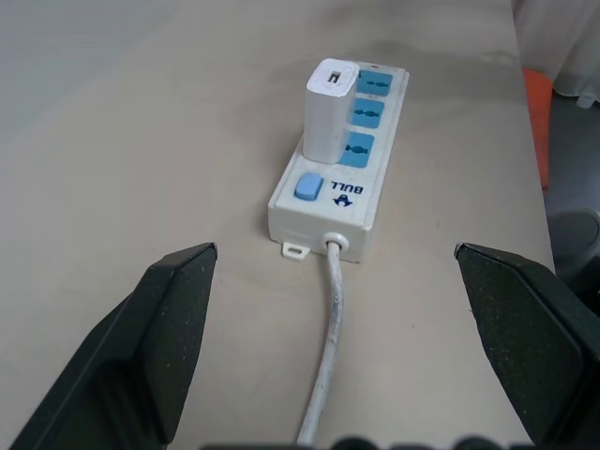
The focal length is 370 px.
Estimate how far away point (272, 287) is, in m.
0.203
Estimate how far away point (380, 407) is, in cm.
16.6
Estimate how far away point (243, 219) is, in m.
0.232
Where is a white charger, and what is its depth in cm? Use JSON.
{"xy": [327, 112], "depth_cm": 19.3}
